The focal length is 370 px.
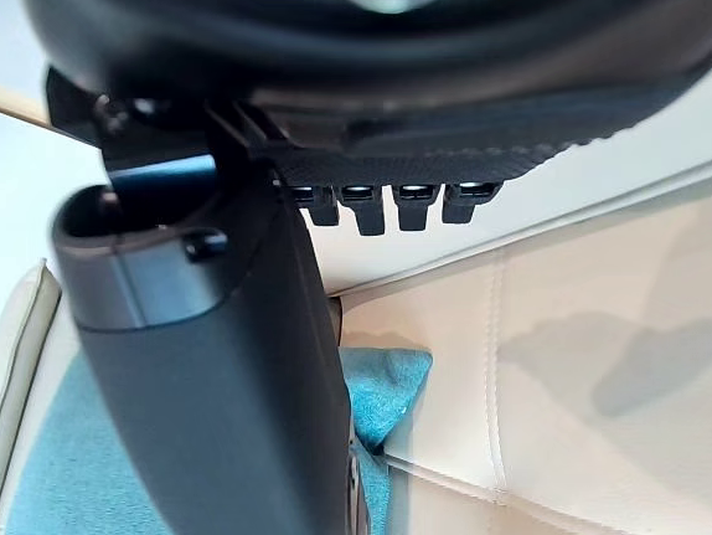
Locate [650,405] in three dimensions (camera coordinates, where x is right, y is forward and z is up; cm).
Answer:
(14.4, 17.4, -6.7)

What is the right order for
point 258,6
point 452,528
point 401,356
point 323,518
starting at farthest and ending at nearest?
point 401,356 → point 452,528 → point 323,518 → point 258,6

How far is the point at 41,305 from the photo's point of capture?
484 mm

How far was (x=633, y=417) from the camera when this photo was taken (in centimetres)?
17.9

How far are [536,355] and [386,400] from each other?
0.13 metres

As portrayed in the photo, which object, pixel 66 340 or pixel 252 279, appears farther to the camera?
pixel 66 340

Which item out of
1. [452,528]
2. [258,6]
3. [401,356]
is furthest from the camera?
[401,356]

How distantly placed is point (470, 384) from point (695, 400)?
0.13 metres

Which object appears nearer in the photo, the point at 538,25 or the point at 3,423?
the point at 538,25

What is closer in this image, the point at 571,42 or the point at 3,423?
the point at 571,42

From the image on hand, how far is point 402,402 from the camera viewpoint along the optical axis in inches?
12.34

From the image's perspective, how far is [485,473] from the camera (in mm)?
245

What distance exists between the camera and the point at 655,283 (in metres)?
0.18

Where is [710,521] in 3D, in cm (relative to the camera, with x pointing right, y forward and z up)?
(15.1, 14.4, -10.8)

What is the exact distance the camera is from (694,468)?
0.505 ft

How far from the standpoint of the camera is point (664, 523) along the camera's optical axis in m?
0.16

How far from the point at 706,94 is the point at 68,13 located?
7.27 inches

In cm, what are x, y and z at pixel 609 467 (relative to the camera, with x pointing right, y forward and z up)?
(13.1, 18.3, -10.3)

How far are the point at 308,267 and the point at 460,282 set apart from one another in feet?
0.82

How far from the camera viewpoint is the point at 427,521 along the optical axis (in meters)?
0.28

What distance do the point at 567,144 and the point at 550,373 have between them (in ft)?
0.68

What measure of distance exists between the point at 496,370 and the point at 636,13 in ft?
0.81

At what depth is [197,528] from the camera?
61mm
